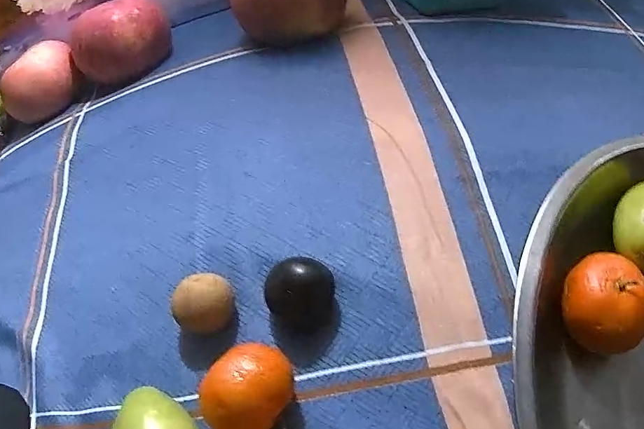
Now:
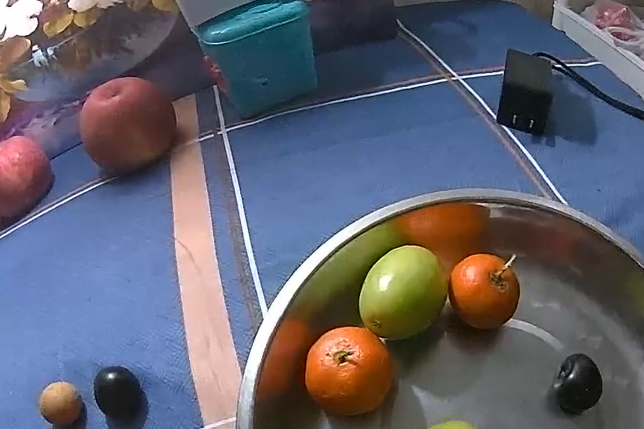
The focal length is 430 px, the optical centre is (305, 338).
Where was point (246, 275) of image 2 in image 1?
[468, 175]
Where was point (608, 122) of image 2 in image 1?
out of view
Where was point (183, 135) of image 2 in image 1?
[352, 18]
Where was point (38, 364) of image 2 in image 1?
[165, 252]
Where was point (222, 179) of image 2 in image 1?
[415, 69]
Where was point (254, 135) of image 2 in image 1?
[443, 33]
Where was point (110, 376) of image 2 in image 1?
[298, 269]
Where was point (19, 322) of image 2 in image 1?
[130, 199]
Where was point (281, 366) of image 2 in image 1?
[548, 286]
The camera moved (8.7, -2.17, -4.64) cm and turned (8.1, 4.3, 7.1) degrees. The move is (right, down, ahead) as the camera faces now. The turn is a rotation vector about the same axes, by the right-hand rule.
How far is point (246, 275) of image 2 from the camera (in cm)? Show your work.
In image 1: (468, 175)
Lens distortion: too large to triangulate
Depth ≈ 24.1 cm
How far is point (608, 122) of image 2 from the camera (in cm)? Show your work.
In image 1: out of view, so can't triangulate
Depth ≈ 25.7 cm
